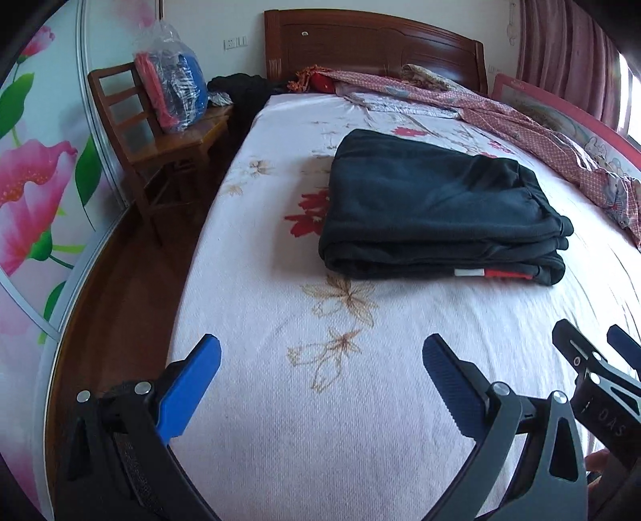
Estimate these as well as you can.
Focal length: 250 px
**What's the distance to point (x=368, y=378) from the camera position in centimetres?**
15.0 centimeters

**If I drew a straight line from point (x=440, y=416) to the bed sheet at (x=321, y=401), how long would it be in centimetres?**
8.2 centimeters

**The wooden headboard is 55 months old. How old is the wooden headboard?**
55 months

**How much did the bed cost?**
Can't tell from the photo

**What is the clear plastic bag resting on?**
The wooden chair

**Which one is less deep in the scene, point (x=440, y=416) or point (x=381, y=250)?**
point (x=440, y=416)

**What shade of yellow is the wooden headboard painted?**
The headboard isn't yellow; it is dark reddish-brown.

